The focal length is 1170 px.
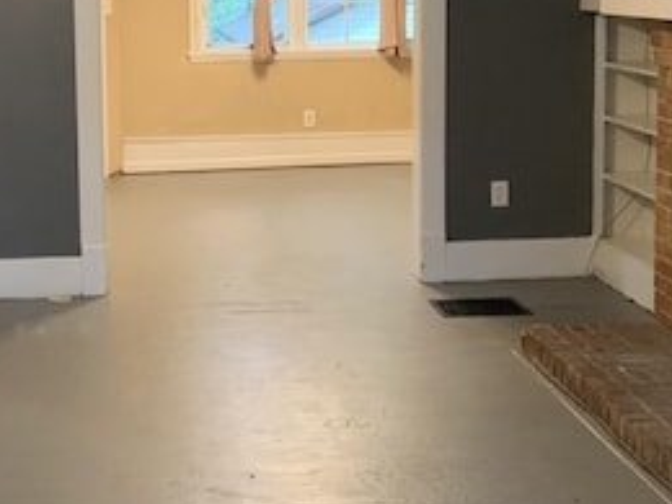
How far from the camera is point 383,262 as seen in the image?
5.74 m

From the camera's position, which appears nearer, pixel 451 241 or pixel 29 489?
pixel 29 489

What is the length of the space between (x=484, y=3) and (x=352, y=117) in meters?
3.26

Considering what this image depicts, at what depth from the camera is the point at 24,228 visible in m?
5.08

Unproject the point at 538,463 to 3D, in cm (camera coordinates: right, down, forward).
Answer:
(57, 59, 356)

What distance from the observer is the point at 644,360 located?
409 centimetres

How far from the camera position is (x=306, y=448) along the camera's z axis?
362 centimetres

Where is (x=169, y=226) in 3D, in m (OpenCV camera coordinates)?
(-0.93, -0.14, 6.53)

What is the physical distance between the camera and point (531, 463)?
356 centimetres

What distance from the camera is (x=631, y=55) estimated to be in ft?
17.3

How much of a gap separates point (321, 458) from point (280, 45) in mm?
5148

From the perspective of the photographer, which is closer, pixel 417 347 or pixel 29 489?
pixel 29 489

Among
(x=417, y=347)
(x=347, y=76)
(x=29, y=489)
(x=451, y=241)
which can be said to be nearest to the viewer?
(x=29, y=489)

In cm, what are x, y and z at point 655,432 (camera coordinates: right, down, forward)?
(88, 49, 353)

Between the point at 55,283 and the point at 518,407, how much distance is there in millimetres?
2169

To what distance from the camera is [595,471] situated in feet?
11.6

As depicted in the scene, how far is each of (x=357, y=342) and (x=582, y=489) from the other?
136 centimetres

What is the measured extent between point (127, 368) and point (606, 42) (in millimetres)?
2580

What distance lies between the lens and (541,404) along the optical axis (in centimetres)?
401

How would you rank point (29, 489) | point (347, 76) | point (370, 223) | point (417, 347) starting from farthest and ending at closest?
point (347, 76) → point (370, 223) → point (417, 347) → point (29, 489)

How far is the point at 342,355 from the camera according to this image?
445cm

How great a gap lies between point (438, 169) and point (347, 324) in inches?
36.1

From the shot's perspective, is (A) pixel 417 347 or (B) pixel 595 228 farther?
(B) pixel 595 228
